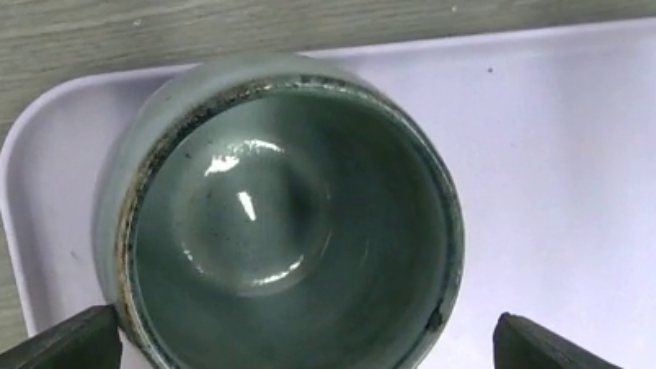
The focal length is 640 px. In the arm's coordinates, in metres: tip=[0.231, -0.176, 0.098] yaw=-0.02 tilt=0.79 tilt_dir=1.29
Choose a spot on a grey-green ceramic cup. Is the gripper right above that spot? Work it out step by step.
Grey-green ceramic cup: at (279, 227)
Spot straight below the gripper: (255, 276)
Offset right in the image ≈ 0.008 m
Offset up in the image ≈ 0.016 m
Image right, in the arm's axes = (cos(yaw), sin(yaw)) = (cos(-0.02), sin(-0.02)) = (1.000, -0.020)
Image up, in the arm's axes = (-sin(yaw), cos(yaw)) = (0.020, 1.000)
Move = offset right × image right + offset up × image up = 0.008 × (1.000, -0.020) + 0.016 × (0.020, 1.000) = (0.008, 0.016) m
Goal = tip + move = (0.231, -0.176) + (0.008, 0.016) = (0.239, -0.160) m
Length of the move = √(0.008² + 0.016²) = 0.018 m
Lined up (within 0.02 m)? 0.018 < 0.02, so yes
